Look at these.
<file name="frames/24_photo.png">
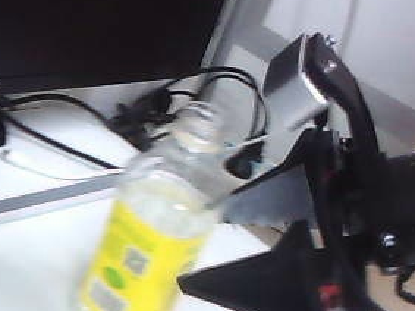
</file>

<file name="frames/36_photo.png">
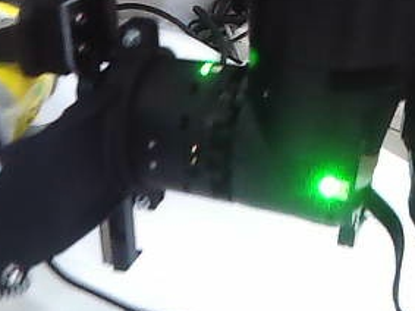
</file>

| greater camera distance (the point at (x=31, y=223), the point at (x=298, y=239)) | The point at (x=298, y=239). |
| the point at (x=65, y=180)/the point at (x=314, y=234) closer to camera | The point at (x=65, y=180). |
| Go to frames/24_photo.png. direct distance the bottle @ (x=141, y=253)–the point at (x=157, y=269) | 14 millimeters. |
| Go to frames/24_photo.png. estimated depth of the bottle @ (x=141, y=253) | 361 millimeters. |
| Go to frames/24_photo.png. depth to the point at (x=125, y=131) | 756 millimeters. |
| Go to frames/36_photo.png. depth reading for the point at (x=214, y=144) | 247 millimeters. |
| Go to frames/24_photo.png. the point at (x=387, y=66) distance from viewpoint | 782 millimeters. |
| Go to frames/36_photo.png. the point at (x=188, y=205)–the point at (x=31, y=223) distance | 247 millimeters. |
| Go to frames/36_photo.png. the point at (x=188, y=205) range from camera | 473 millimeters. |
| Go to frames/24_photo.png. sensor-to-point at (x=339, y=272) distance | 310 millimeters. |
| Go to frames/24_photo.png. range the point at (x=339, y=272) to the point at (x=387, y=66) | 516 millimeters. |
